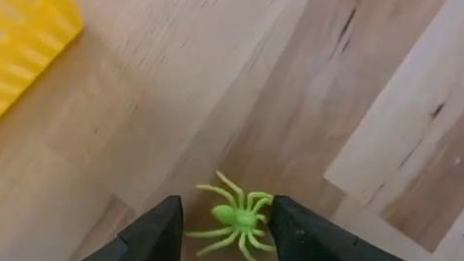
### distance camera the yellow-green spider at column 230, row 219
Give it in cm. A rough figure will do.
11

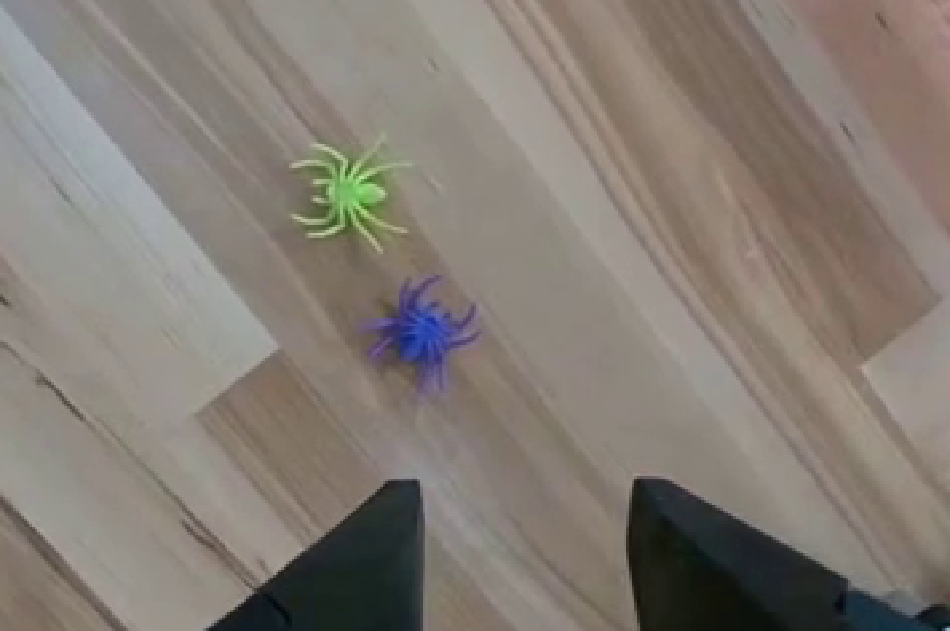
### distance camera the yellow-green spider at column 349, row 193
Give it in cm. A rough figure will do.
24

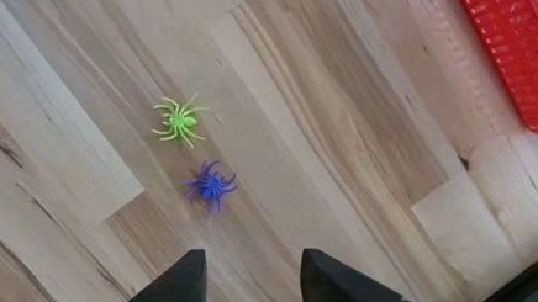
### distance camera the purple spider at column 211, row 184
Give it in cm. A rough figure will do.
25

